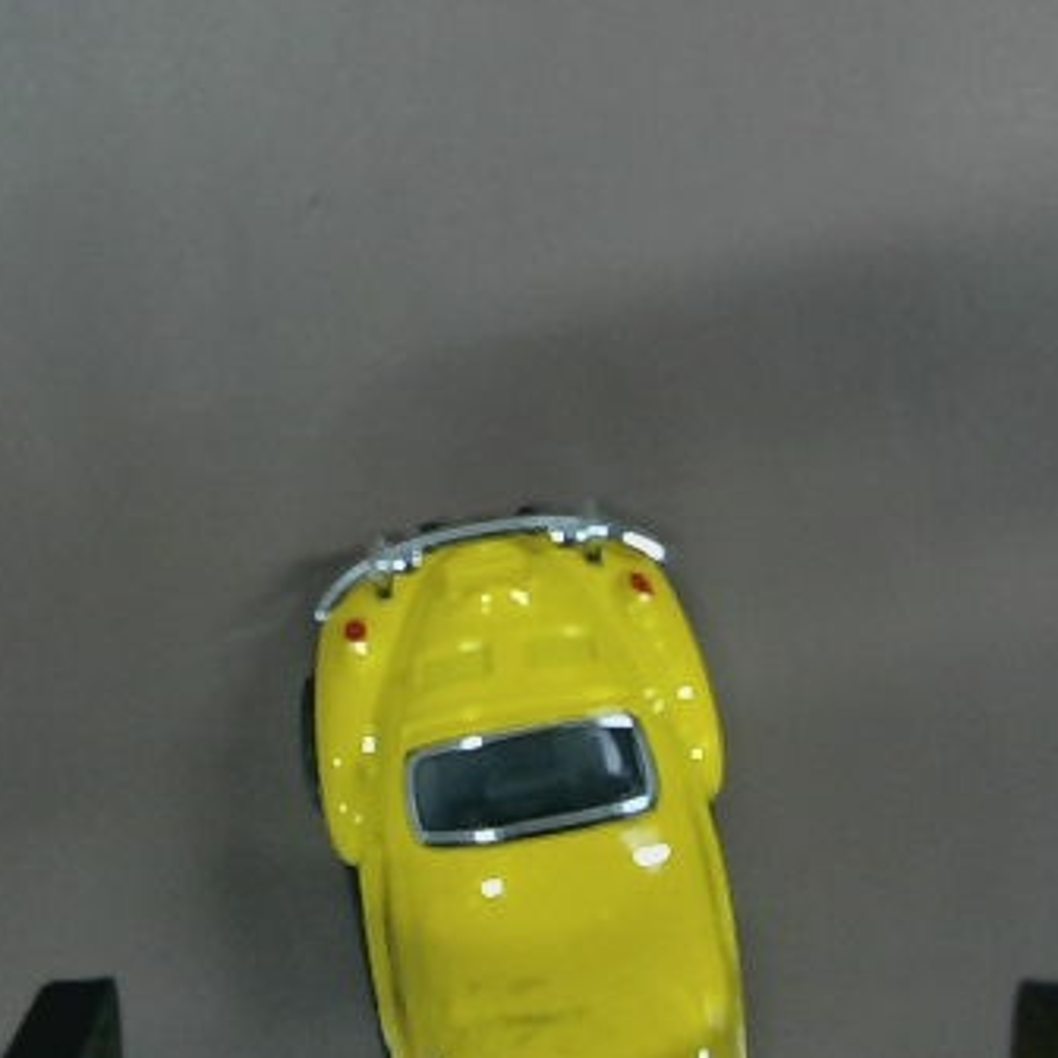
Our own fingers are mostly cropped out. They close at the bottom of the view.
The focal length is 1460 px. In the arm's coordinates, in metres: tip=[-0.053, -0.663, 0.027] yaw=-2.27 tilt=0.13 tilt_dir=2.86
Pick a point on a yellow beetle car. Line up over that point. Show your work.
Yellow beetle car: pixel (511, 725)
Where the gripper would land: (552, 1019)
Error right in the image ≈ -0.004 m
Error up in the image ≈ 0.034 m
Image right, in the arm's axes = (cos(yaw), sin(yaw)) = (cos(-2.27), sin(-2.27)) = (-0.644, -0.765)
Image up, in the arm's axes = (-sin(yaw), cos(yaw)) = (0.765, -0.644)
Move = error right · image right + error up · image up = -0.004 · (-0.644, -0.765) + 0.034 · (0.765, -0.644) = (0.029, -0.019) m
New position = tip + move = (-0.053, -0.663) + (0.029, -0.019) = (-0.024, -0.682) m
Length of the move = √(0.029² + (-0.019)²) = 0.035 m
Already lined up (within 0.02 m)? 0.035 ≥ 0.02, so no
